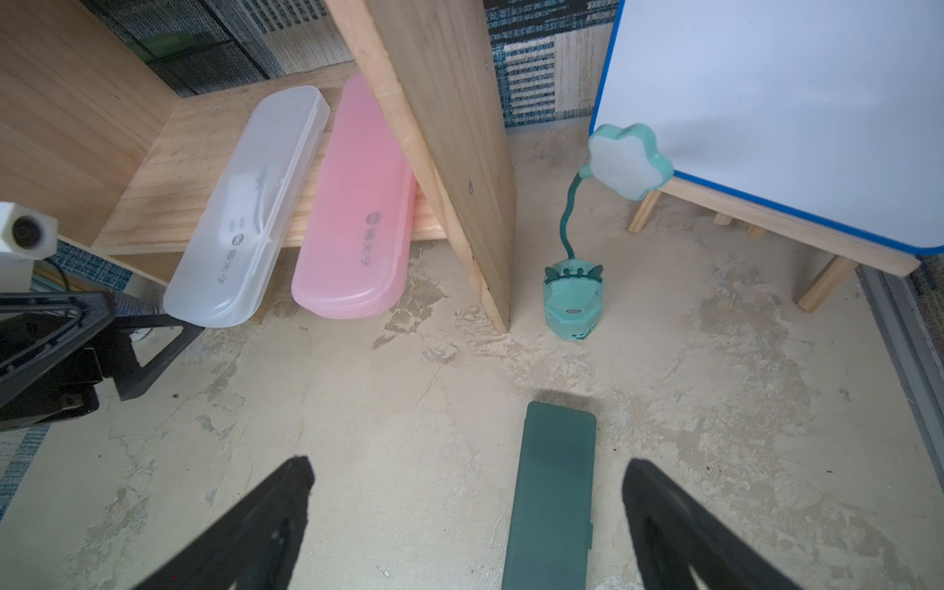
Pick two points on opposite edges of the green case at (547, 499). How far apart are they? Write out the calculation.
Physical size ~ 6.9 cm
Edges: (515, 495), (590, 505)
Size in the image = sqrt((590 - 515)**2 + (505 - 495)**2) = 76 px
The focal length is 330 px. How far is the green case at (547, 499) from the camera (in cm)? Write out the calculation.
Distance = focal length * physical size / size in the image = 330 * 6.9 / 76 = 30.0 cm
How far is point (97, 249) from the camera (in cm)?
32.9
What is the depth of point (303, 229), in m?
0.27
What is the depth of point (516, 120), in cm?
55.8
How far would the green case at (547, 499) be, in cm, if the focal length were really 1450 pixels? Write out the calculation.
Distance = focal length * physical size / size in the image = 1450 * 6.9 / 76 = 131.6 cm
